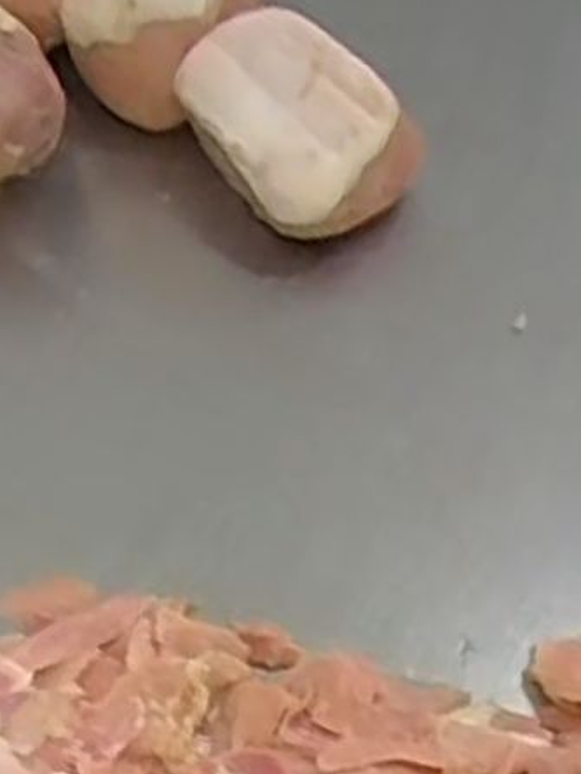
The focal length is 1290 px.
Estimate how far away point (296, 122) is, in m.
0.762
